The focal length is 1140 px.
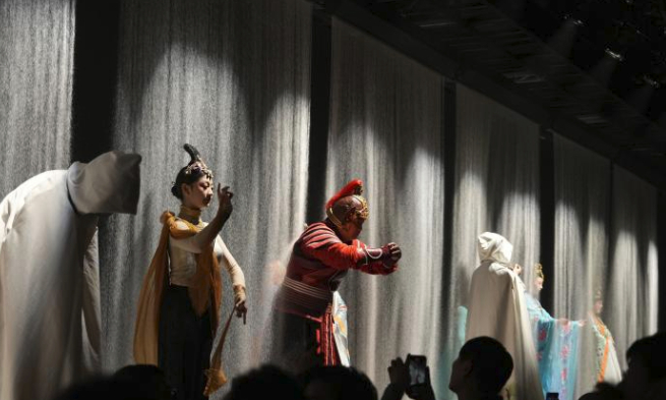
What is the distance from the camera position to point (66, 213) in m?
4.52

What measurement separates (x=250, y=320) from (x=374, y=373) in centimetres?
173

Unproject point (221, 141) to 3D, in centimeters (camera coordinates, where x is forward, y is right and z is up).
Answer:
(662, -65, 34)

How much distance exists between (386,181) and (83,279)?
431 centimetres

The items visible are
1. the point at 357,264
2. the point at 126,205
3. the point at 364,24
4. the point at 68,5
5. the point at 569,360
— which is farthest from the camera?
the point at 569,360

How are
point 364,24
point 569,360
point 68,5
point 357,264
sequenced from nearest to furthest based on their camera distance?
point 68,5 → point 357,264 → point 364,24 → point 569,360

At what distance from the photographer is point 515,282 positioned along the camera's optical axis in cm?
947

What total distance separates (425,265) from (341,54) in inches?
75.4

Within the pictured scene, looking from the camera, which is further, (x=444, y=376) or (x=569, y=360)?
(x=569, y=360)

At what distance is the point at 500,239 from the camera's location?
971 cm

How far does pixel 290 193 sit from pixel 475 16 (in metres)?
2.87

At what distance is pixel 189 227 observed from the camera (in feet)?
18.8

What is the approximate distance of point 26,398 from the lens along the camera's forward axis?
4.33 m

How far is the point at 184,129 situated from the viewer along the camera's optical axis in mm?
6328

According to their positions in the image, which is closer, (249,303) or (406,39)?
(249,303)

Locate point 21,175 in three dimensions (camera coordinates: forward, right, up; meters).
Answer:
(5.23, -1.43, 0.11)

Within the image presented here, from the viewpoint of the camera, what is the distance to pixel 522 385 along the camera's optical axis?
9.30m

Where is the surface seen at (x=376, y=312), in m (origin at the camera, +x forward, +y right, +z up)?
(8.36, 0.32, -0.83)

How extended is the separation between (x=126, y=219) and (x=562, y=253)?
25.1 feet

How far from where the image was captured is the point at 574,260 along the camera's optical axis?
1289cm

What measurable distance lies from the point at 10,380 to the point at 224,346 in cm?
229

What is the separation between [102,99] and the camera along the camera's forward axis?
6231 millimetres

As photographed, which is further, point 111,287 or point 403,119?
point 403,119
